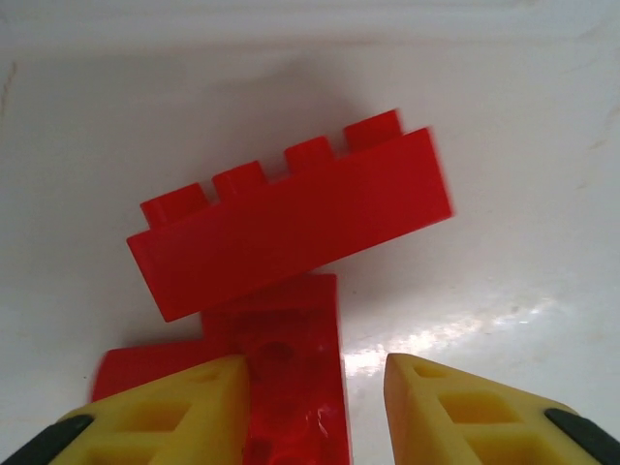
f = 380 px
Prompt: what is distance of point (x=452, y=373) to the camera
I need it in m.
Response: Approx. 0.078m

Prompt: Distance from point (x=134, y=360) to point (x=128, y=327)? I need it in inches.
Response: Approx. 0.4in

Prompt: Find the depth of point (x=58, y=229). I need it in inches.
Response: Approx. 4.1in

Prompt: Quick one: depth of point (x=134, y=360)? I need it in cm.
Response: Approx. 10.4cm

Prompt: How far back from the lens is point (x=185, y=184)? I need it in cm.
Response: Approx. 10.3cm

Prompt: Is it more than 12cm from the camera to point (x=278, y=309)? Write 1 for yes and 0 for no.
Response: 0

